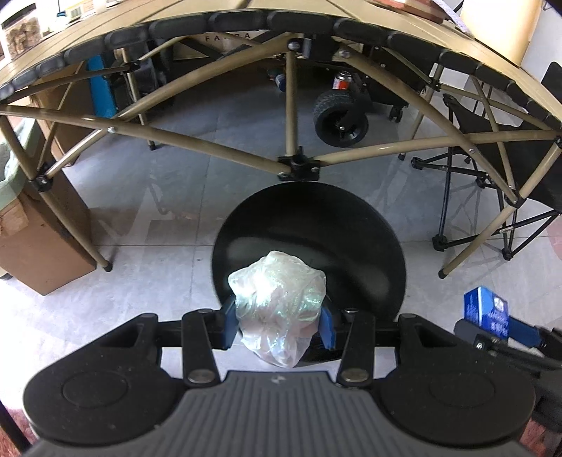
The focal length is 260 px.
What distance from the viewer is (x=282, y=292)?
0.127 m

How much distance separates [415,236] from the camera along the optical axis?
2.099 feet

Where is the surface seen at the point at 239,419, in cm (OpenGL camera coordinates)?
(-0.8, -3.9, -4.4)

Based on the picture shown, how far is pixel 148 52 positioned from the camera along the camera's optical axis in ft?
1.583

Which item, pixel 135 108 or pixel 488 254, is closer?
pixel 135 108

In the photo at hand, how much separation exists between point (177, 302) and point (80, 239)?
24.8cm

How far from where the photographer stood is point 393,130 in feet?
2.942

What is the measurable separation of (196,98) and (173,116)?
0.145 metres

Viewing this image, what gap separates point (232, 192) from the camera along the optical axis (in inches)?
26.68

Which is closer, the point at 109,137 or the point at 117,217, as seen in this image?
the point at 117,217

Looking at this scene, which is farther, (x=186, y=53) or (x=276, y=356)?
(x=186, y=53)

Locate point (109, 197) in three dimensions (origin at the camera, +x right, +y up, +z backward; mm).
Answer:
(-500, 108, -649)

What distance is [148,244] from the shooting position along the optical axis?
1.907 ft

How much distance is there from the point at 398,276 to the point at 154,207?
600mm

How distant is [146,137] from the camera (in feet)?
0.770

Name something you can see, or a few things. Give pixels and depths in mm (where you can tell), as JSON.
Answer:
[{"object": "gray tile floor", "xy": [169, 197], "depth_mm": 658}, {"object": "crumpled plastic bag", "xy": [278, 309], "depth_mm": 123}, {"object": "cardboard box", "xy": [39, 246]}, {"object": "round black trash bin", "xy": [351, 225], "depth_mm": 352}]

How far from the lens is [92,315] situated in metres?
0.473

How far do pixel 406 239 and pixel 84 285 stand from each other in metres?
0.830
